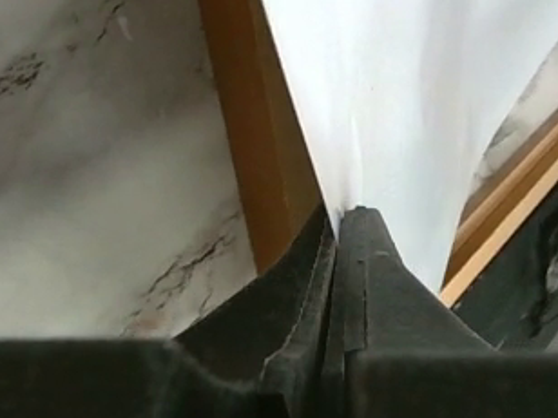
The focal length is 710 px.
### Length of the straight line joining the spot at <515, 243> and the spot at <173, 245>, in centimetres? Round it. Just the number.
26

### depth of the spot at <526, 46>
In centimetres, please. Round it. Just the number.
33

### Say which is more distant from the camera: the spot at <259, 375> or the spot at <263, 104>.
spot at <263, 104>

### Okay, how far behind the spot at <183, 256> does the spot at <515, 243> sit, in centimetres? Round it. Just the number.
20

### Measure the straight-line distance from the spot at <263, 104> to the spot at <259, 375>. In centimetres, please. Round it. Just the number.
13

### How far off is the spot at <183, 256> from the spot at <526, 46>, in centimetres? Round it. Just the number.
21

